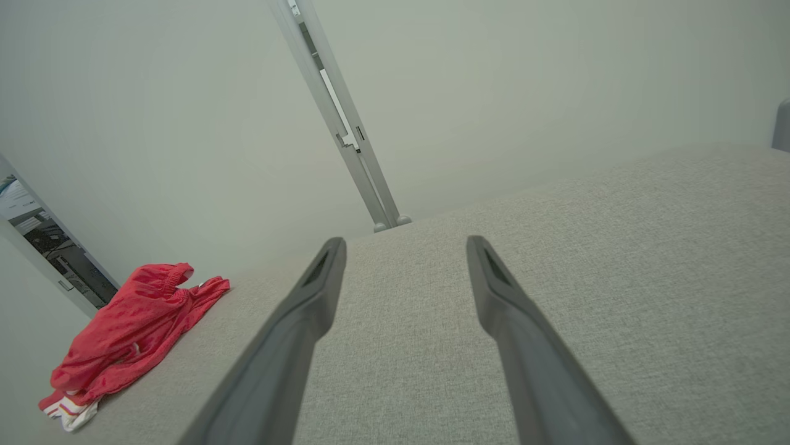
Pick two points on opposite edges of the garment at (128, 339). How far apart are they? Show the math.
Actual size ~ 10.6 cm
Endpoints: (98, 311), (155, 365)
Size in pixels = sqrt((155 - 98)**2 + (365 - 311)**2) = 79 px
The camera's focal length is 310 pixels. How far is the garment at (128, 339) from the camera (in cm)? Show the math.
Distance from the camera = focal length * actual size / size in pixels = 310 * 10.6 / 79 = 41.6 cm
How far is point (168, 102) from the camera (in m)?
0.737
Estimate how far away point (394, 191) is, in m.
0.799
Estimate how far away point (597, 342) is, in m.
0.213
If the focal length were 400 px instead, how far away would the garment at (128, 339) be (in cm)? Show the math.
Distance from the camera = focal length * actual size / size in pixels = 400 * 10.6 / 79 = 53.7 cm
